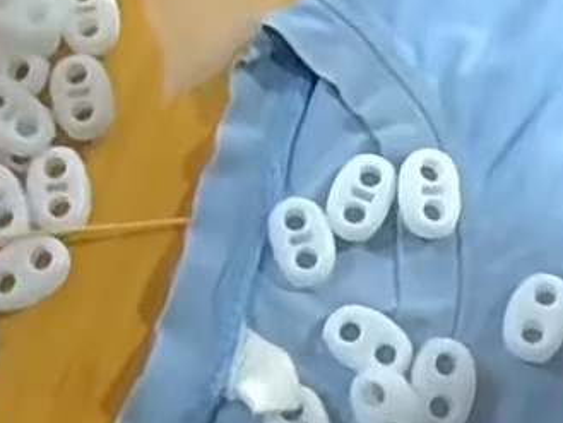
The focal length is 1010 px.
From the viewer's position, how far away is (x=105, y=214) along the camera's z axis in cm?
25.6

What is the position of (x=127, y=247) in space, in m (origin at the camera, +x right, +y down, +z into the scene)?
(-0.038, 0.009, 0.254)

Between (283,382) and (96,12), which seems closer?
(283,382)

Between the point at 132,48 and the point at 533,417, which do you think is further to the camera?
the point at 132,48

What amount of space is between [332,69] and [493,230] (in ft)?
0.19

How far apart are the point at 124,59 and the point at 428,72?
0.08m

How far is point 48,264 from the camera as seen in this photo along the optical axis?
25.0cm

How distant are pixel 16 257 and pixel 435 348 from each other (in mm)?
104

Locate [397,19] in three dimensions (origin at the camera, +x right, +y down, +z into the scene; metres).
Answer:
(0.030, -0.049, 0.260)

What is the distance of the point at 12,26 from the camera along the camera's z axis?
0.852ft

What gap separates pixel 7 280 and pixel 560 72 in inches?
5.80

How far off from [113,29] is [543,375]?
0.14 m

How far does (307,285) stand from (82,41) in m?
0.09

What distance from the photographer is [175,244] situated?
25.4 cm

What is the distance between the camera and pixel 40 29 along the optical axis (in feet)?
0.85

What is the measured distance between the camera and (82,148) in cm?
26.1

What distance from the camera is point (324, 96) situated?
0.854ft

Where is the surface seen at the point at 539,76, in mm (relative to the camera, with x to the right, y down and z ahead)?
(66, -34, 255)

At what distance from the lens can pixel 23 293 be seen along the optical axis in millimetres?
248

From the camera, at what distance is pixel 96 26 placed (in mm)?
268
